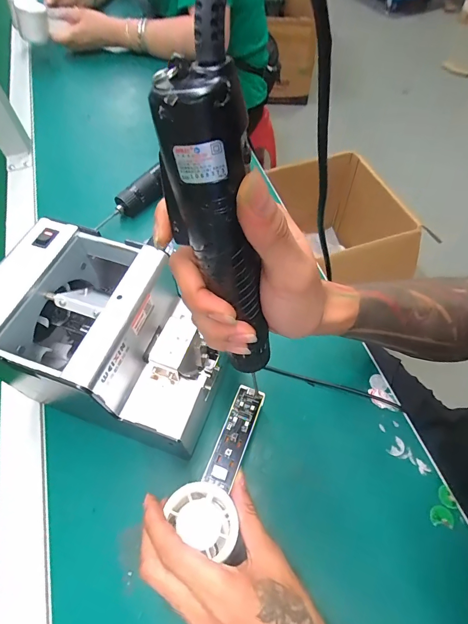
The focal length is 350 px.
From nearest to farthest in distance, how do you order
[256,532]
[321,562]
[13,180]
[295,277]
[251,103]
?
[295,277], [256,532], [321,562], [13,180], [251,103]

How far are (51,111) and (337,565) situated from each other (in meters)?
1.111

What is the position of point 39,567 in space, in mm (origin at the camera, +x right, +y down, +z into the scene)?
(-161, 211, 293)

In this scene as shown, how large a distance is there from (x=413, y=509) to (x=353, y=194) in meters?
1.181

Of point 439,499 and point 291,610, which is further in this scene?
point 439,499

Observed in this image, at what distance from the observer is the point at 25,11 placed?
724 mm

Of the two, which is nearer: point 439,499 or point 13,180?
point 439,499

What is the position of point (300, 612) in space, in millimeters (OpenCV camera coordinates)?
(44, 201, 236)

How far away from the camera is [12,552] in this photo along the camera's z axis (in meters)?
0.299

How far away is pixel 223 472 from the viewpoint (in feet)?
0.963

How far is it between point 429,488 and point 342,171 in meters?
1.088

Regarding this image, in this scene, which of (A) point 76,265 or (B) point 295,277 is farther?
(A) point 76,265

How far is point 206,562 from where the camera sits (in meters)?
0.233

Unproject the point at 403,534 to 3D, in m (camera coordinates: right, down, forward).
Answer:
(0.148, 0.195, 0.310)

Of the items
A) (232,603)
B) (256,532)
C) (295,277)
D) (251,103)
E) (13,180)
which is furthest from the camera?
(251,103)

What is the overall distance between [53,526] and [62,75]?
98.5 centimetres

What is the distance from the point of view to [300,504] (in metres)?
0.322

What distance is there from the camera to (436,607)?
0.283 metres

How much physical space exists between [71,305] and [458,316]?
1.078ft

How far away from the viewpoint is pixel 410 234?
91.6cm

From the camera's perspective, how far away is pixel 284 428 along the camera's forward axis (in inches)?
13.83

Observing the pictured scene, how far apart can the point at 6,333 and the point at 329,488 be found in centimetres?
30.4

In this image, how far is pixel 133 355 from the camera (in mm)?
307
